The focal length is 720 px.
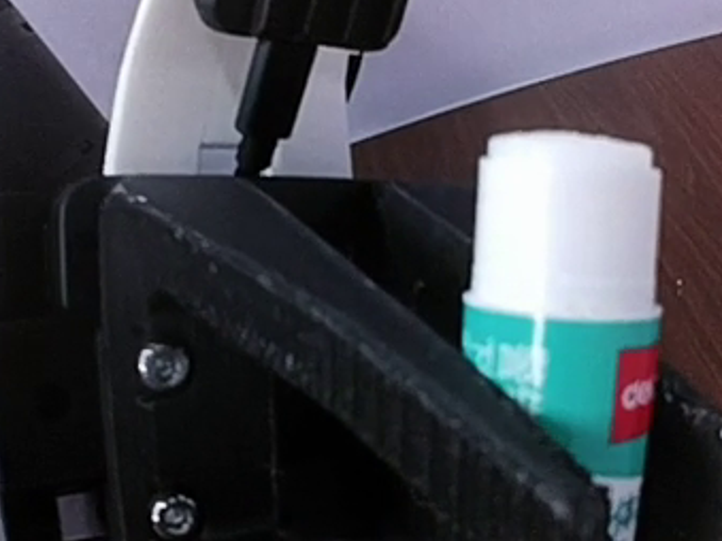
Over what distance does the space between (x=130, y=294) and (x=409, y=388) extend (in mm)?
46

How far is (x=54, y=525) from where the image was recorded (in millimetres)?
108

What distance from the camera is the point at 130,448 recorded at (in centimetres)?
9.3

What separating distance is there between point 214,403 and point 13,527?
4.6 cm

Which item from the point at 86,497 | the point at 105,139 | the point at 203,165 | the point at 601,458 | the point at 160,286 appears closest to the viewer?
the point at 601,458

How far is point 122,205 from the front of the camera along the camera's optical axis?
0.296 feet

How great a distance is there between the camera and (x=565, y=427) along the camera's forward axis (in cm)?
6.0

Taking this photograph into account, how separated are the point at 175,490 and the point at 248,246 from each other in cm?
3.7

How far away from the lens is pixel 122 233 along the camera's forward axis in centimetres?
9.1

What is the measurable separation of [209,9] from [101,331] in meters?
0.051

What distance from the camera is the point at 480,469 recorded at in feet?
0.179

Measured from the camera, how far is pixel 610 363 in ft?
0.196

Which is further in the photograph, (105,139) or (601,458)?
(105,139)

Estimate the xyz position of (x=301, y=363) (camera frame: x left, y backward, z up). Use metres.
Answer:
(0.006, -0.070, -0.009)

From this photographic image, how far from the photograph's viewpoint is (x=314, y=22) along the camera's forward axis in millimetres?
113

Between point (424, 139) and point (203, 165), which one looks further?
point (424, 139)

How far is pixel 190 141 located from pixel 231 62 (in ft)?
0.054

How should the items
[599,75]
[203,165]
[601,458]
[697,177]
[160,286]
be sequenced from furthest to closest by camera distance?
1. [599,75]
2. [697,177]
3. [203,165]
4. [160,286]
5. [601,458]

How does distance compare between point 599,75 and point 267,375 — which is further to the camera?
point 599,75

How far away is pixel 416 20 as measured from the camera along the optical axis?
0.663 metres

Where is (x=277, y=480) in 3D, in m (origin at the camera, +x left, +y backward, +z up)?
(0.012, -0.100, -0.030)

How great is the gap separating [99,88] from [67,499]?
2.020ft

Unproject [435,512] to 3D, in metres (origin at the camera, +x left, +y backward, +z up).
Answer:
(-0.006, -0.058, -0.020)
